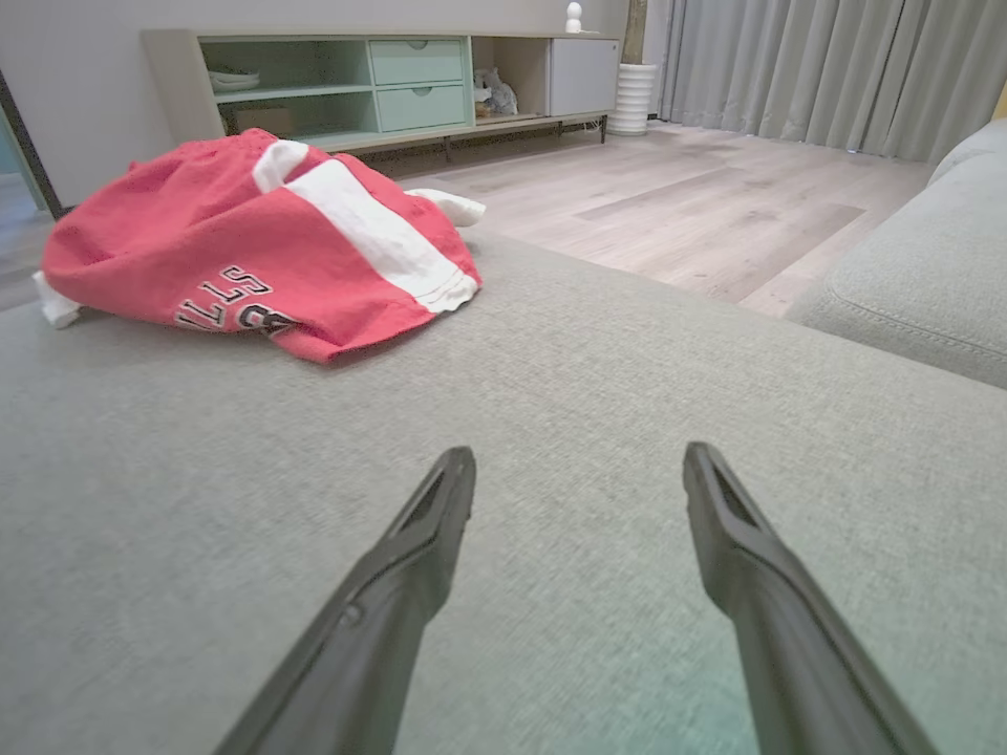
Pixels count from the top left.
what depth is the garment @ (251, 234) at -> About 10 in.
